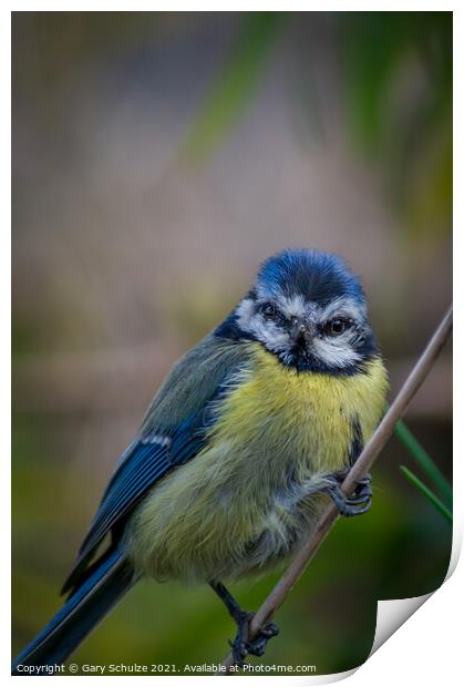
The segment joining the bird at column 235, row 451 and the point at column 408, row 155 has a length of 6.7 cm.
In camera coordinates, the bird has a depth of 26.7 cm.
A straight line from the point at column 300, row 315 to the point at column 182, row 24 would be 6.2 cm long.
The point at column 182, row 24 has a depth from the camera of 27.0 cm.
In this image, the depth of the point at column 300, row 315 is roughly 26.9 cm.
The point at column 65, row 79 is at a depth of 26.8 cm.
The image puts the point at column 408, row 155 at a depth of 26.7 cm.
